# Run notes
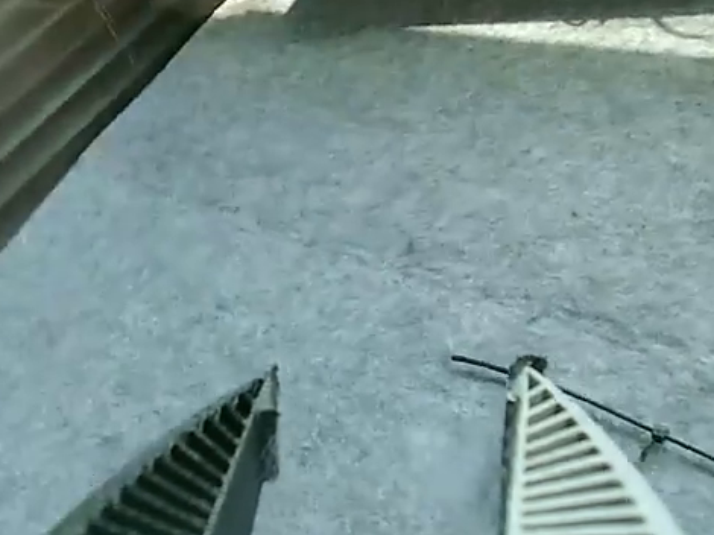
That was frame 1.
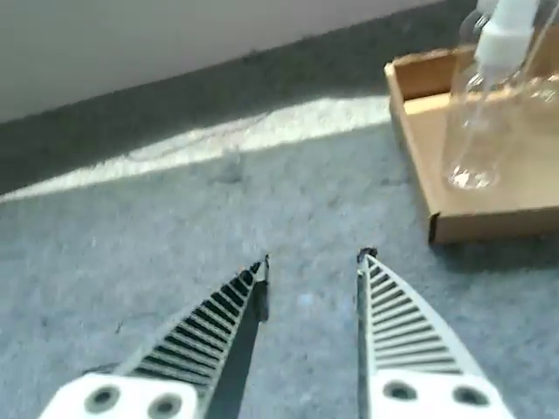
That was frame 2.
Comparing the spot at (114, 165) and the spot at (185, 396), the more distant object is the spot at (114, 165).
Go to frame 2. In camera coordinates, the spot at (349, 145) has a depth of 13.0 in.
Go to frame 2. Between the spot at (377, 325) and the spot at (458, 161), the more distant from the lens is the spot at (458, 161).
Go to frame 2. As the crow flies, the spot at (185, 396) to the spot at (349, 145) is 11.1 in.
